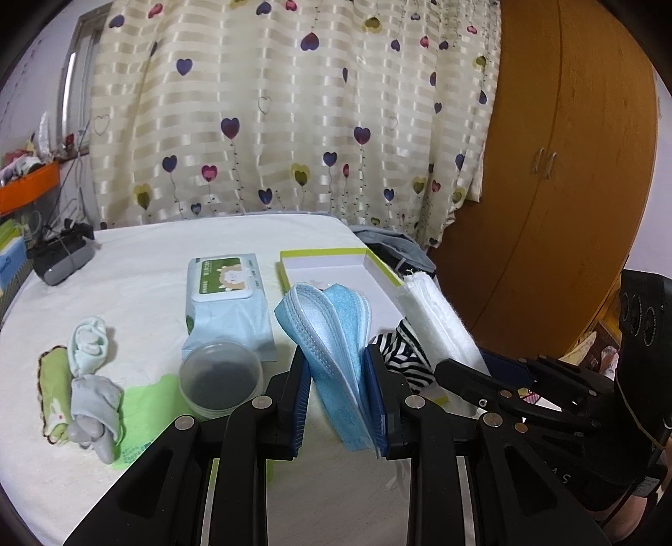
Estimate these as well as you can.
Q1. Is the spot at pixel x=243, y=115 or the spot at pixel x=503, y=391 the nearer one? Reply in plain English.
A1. Checking the spot at pixel x=243, y=115 against the spot at pixel x=503, y=391, the one with less depth is the spot at pixel x=503, y=391.

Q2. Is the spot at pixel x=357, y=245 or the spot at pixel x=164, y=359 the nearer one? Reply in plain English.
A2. Checking the spot at pixel x=357, y=245 against the spot at pixel x=164, y=359, the one with less depth is the spot at pixel x=164, y=359.

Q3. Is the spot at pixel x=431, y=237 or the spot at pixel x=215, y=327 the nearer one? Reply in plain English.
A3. Checking the spot at pixel x=431, y=237 against the spot at pixel x=215, y=327, the one with less depth is the spot at pixel x=215, y=327.

